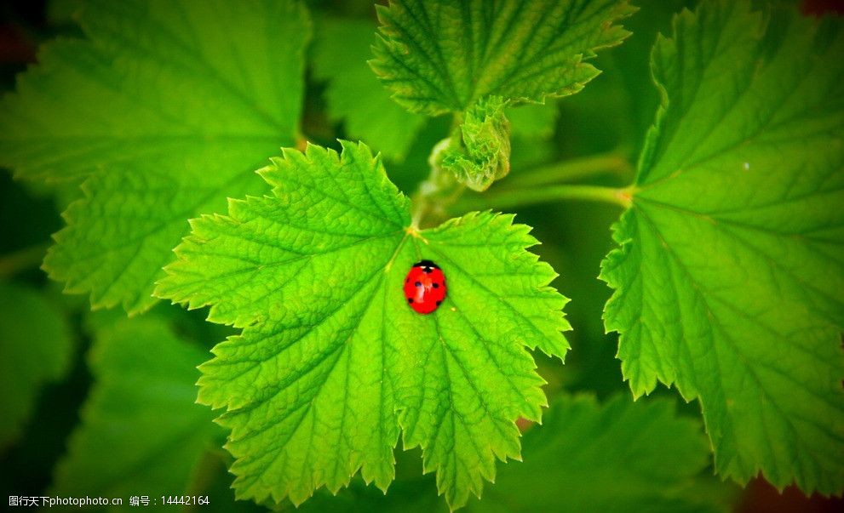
**is the camera less than 300mm away from the green stem @ 545,196
Write 1 for yes and 0 for no.**
1

**What is the distance between the camera and the ladybug shell? Tell me briefly.**
Somewhere near 101mm.

**Say how far the green stem @ 545,196 is from the ladybug shell @ 425,287. Tell me briefly.**
Looks like 31mm.

**Determine whether point 549,312 is positioned at a distance of less than 50mm from the camera. Write 1 for yes and 0 for no.**
0

**What's the camera's distance to point 607,126? Tell me briefly.**
Close to 176mm.

**How far from the camera would you say point 266,143 is? Tell me briefly.**
Estimated at 125mm.

**How far into the scene is point 441,373, counting from the camera? Tell me briefly.**
It's 102mm away.

**If I drew a straight line from point 607,126 to point 441,373, how long would it be? Tell me briefly.**
95mm or so.

